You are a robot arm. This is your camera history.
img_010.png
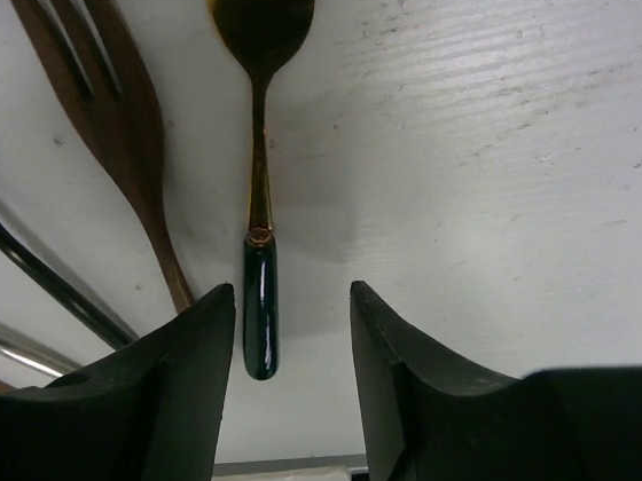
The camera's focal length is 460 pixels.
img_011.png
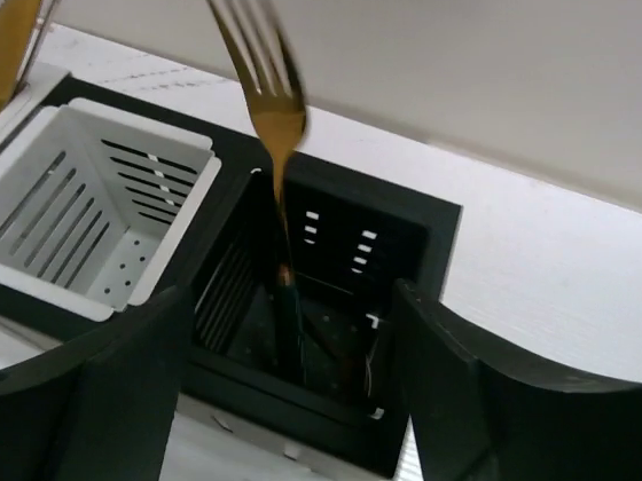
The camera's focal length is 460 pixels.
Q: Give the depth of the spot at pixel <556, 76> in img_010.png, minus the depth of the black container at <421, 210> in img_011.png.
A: -6.8 centimeters.
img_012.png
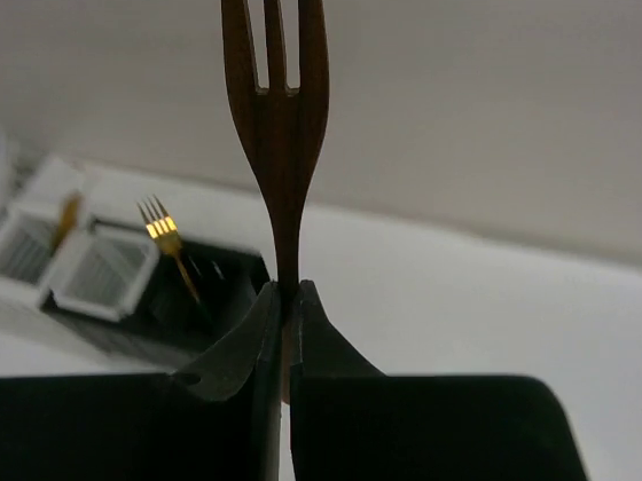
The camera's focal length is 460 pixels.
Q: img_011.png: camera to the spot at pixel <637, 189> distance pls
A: About 34.4 centimeters.
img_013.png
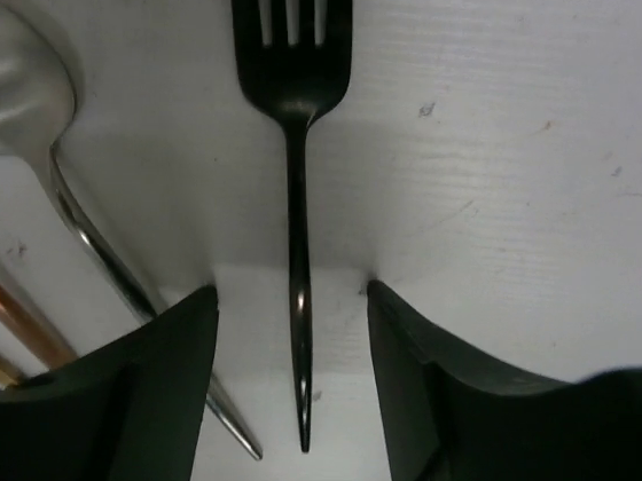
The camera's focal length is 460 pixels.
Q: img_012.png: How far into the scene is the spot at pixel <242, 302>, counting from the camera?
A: About 40.2 centimeters.
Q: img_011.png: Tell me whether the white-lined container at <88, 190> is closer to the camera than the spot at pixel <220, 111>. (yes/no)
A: Yes.
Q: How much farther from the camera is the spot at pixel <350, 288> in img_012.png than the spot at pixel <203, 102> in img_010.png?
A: 42.7 centimeters.
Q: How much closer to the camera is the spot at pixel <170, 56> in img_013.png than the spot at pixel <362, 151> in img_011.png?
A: 25.7 centimeters.
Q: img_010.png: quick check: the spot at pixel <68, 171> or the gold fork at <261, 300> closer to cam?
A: The spot at pixel <68, 171>.
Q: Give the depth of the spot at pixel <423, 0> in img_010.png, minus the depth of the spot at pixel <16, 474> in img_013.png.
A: 4.5 centimeters.
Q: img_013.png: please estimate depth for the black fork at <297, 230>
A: About 12.9 centimeters.
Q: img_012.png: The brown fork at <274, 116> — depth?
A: About 10.9 centimeters.
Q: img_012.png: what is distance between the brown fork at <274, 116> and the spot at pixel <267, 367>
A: About 6.0 centimeters.
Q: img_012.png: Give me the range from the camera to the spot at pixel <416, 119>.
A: About 43.8 centimeters.
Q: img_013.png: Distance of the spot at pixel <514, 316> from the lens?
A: About 15.9 centimeters.
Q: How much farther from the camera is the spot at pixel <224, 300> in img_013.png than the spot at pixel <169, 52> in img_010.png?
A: 4.6 centimeters.
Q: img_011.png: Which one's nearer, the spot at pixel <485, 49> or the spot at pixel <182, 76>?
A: The spot at pixel <485, 49>.
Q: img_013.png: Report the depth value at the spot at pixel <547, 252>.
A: About 14.2 centimeters.
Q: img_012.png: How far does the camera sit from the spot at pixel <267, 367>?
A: About 8.0 centimeters.
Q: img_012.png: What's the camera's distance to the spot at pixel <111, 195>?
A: About 64.3 centimeters.
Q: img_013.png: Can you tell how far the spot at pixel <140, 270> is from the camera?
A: About 14.1 centimeters.
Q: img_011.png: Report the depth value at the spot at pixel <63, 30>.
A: About 40.3 centimeters.
